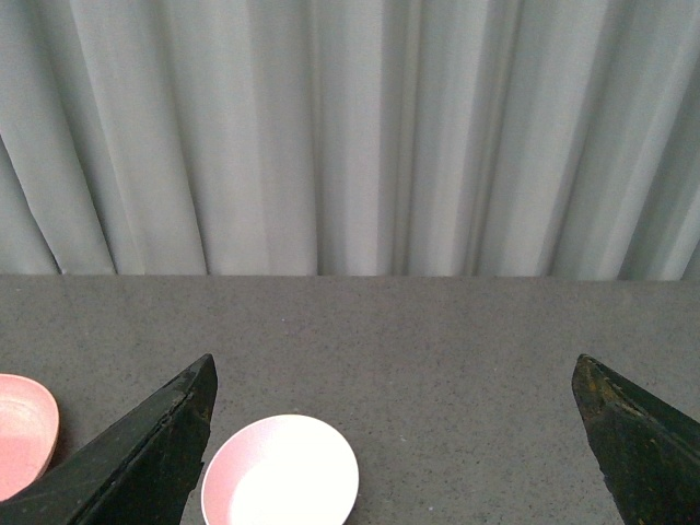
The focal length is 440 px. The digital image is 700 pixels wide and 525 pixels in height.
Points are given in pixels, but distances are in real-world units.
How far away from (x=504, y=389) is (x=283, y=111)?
44.1cm

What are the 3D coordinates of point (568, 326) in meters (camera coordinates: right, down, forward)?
(0.299, 0.081, 0.594)

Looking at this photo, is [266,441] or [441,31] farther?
[441,31]

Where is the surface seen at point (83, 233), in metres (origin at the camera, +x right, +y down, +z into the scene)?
(-0.391, -0.050, 0.633)

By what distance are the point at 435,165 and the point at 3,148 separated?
592 mm

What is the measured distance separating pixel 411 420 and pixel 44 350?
1.498 ft

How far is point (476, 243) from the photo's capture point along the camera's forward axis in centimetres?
73.7

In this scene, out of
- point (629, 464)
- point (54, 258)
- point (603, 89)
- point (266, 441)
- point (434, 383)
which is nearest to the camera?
point (629, 464)

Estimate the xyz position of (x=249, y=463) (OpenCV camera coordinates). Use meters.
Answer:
(-0.092, 0.180, 0.398)

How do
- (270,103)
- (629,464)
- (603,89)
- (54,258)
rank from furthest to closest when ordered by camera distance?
1. (54,258)
2. (603,89)
3. (270,103)
4. (629,464)

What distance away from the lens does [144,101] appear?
54.0 cm

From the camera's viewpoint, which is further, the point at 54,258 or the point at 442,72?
the point at 54,258

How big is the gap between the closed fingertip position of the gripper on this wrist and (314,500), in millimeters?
330

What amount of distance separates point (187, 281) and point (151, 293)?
0.054m

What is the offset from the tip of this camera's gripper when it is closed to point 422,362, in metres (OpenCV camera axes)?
(0.080, 0.093, 0.428)

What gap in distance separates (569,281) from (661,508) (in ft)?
2.242

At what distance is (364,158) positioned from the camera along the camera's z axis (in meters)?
0.616

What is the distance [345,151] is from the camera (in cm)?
62.1

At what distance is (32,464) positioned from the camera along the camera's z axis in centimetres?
36.9

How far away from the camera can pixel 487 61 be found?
1.830ft

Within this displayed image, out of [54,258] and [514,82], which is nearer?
[514,82]

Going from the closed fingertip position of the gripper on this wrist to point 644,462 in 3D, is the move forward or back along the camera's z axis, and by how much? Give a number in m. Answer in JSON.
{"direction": "back", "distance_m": 0.022}

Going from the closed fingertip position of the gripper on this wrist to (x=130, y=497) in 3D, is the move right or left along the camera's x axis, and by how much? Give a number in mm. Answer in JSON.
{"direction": "left", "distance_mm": 43}

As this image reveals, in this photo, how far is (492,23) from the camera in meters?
0.538

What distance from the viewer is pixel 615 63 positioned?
1.955ft

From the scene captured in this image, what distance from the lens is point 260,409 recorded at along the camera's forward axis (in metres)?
0.466

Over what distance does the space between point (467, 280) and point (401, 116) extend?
10.68 inches
